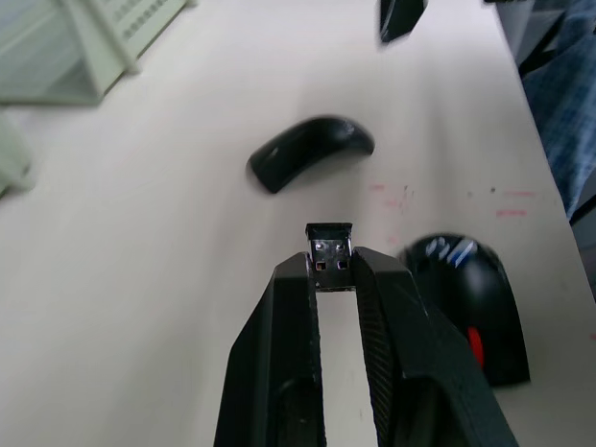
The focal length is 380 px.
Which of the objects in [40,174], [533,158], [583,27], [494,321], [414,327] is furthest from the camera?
[583,27]

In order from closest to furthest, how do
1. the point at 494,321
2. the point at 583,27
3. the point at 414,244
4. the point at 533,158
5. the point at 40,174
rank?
the point at 494,321 < the point at 414,244 < the point at 533,158 < the point at 40,174 < the point at 583,27

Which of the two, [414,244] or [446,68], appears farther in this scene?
[446,68]

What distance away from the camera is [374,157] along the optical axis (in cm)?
32.7

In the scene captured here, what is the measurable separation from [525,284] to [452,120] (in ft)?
0.56

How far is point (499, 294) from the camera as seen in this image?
0.695 ft

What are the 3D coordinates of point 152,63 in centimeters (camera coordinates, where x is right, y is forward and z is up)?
(-19.3, 49.5, 21.1)

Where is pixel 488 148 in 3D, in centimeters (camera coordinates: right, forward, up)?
(16.0, 31.6, 6.3)

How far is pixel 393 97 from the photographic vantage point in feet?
1.24

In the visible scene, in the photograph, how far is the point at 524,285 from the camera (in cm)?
23.9

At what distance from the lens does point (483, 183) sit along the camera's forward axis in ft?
0.96

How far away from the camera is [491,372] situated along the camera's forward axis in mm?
190

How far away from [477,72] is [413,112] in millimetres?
95

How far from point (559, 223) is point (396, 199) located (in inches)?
4.45

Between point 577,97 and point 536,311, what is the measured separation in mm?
597

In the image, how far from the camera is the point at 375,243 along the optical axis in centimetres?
27.3

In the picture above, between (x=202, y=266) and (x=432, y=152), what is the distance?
8.34 inches

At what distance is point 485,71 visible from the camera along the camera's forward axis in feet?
1.26

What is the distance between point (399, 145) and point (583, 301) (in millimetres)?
179

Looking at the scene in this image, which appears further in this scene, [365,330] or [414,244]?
[414,244]

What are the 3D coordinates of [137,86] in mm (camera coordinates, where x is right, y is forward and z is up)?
(-197, 462, 169)

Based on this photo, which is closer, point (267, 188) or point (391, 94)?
point (267, 188)

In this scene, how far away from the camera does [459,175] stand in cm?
30.2
